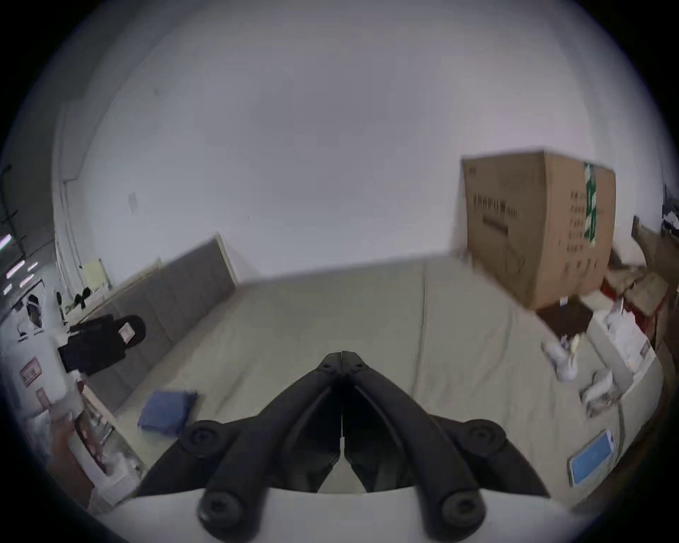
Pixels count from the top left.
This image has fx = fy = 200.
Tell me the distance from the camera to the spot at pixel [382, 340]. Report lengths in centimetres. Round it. 57
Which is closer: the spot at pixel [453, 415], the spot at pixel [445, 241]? spot at pixel [453, 415]
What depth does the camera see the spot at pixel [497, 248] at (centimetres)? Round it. 66
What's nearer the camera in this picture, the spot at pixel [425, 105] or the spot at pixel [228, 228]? spot at pixel [425, 105]
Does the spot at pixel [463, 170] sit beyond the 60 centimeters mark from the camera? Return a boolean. true
